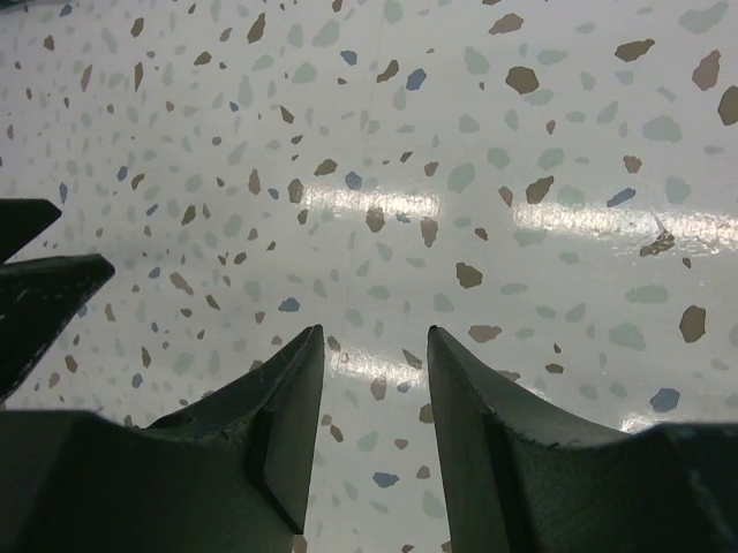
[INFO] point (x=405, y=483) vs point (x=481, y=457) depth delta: 24.4 cm
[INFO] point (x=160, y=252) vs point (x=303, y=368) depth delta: 29.9 cm
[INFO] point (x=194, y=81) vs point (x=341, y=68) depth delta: 5.7 cm
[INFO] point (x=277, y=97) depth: 35.6 cm
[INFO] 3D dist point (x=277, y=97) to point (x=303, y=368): 30.5 cm
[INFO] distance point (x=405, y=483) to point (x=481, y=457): 26.8 cm
